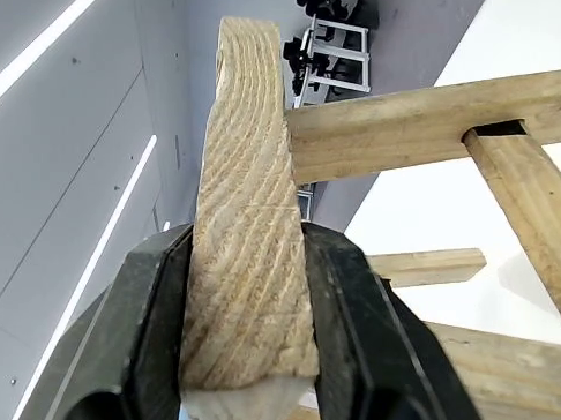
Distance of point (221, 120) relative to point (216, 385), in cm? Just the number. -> 7.6
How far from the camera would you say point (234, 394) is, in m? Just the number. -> 0.067
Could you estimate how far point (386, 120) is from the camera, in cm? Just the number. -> 12.3
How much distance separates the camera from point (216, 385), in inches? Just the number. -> 2.6
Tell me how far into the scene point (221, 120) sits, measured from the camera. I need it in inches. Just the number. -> 4.3
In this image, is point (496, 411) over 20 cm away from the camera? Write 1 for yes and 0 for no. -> 0
